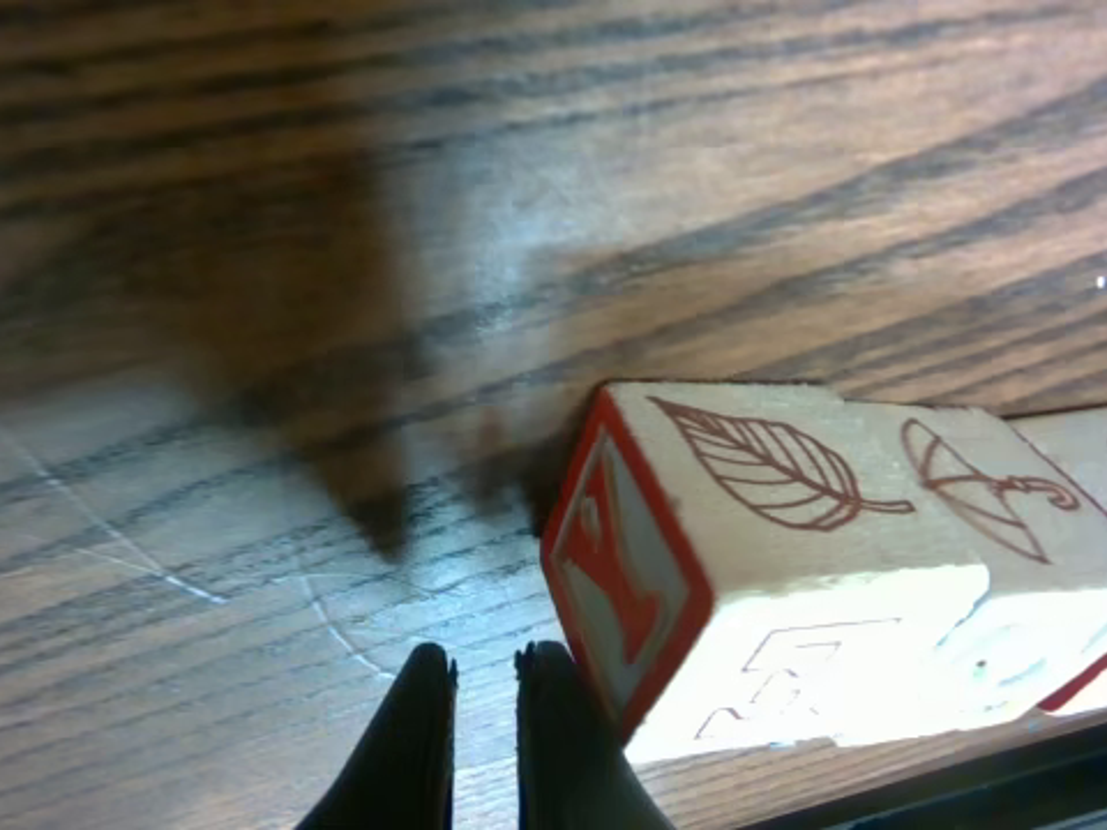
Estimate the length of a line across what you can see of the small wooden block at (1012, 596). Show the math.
True size ≈ 3.6 cm
Edges: (1006, 720), (1021, 439)
Apparent size = sqrt((1021 - 1006)^2 + (720 - 439)^2) = 281 px
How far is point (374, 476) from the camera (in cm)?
8.5
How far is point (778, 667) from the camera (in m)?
0.071
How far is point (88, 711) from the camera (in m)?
0.103
